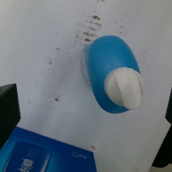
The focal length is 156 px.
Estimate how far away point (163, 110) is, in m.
0.339
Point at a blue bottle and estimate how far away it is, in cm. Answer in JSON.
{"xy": [111, 73], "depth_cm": 13.4}
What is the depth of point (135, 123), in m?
0.342
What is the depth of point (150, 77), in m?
0.325
